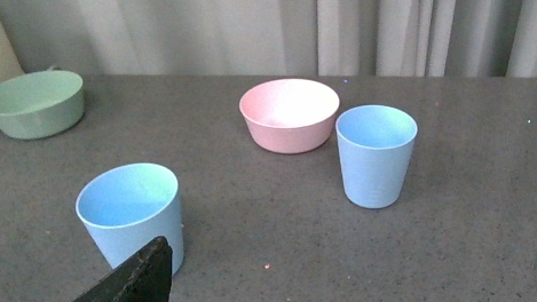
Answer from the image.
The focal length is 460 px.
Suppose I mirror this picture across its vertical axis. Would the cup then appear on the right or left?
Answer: Left.
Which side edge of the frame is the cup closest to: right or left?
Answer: Right.
